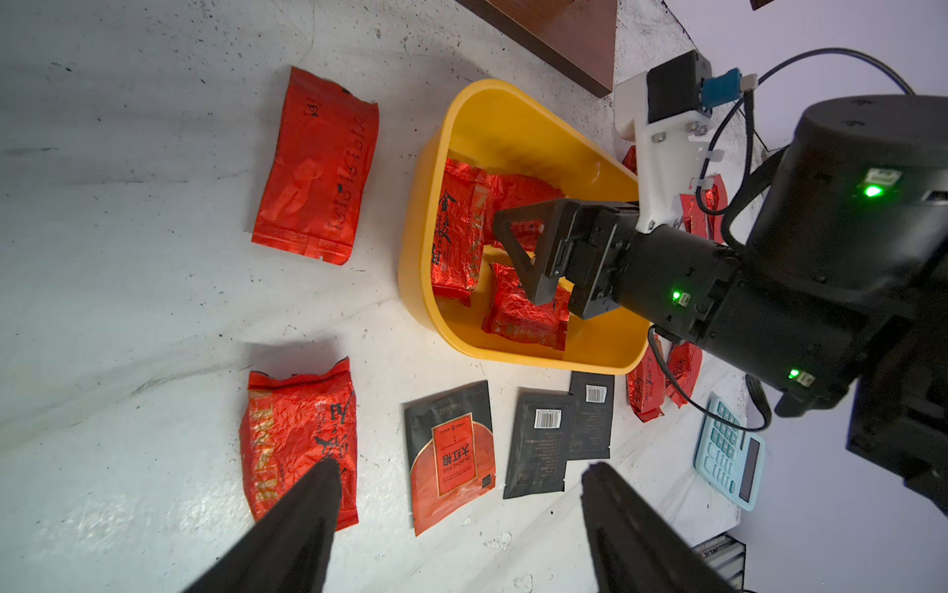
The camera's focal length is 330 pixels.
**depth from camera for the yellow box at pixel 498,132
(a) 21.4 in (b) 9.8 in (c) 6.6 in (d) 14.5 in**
(b)

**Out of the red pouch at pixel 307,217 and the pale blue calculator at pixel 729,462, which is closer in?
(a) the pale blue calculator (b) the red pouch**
(b)

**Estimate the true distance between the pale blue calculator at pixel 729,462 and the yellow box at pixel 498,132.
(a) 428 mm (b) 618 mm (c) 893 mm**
(b)

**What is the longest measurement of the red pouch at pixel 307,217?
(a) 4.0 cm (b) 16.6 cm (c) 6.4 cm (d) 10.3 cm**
(d)

